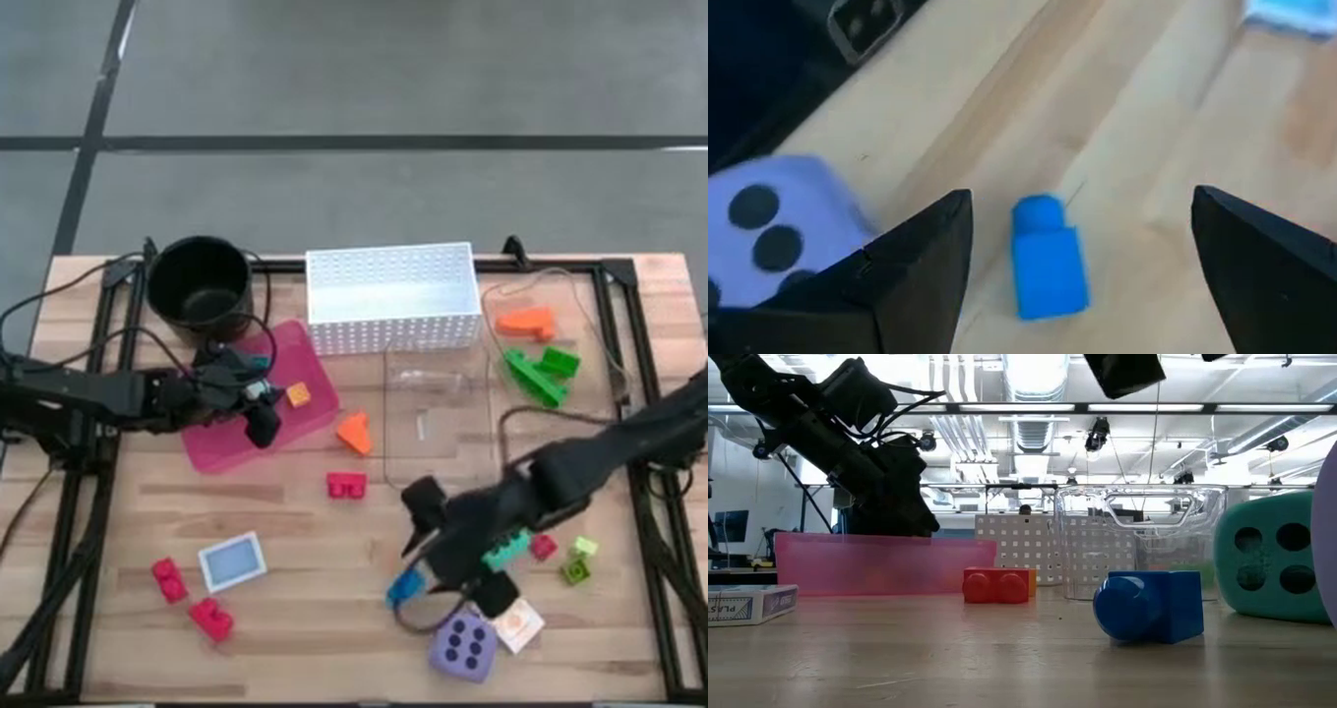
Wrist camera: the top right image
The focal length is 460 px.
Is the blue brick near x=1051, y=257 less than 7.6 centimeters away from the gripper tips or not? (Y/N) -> N.
